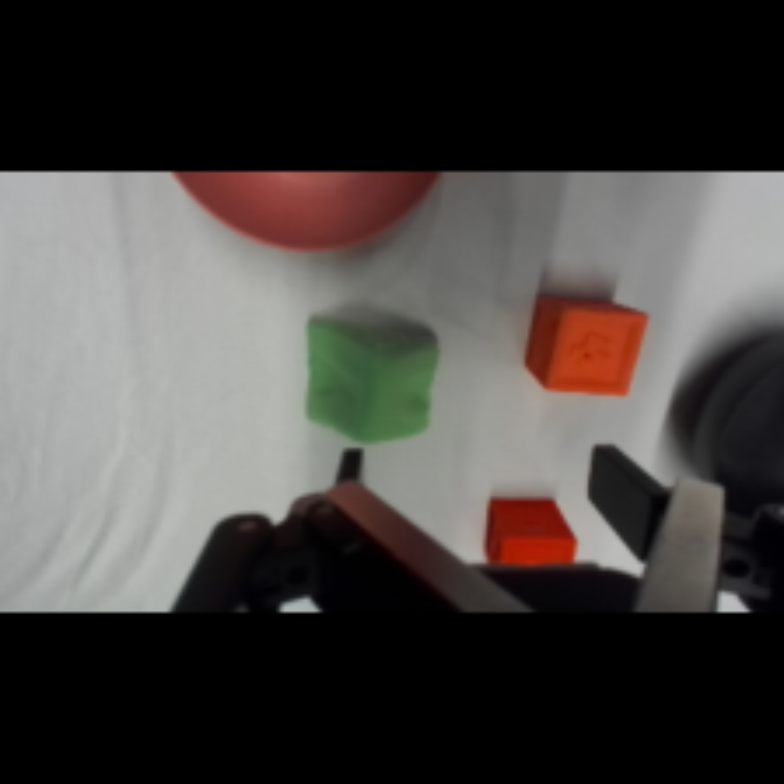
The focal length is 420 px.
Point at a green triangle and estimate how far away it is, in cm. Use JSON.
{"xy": [369, 372], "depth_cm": 27.9}
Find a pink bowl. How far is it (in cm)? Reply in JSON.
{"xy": [306, 208], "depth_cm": 27.6}
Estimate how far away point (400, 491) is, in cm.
36.7
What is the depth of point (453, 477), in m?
0.36
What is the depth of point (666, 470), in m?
0.36
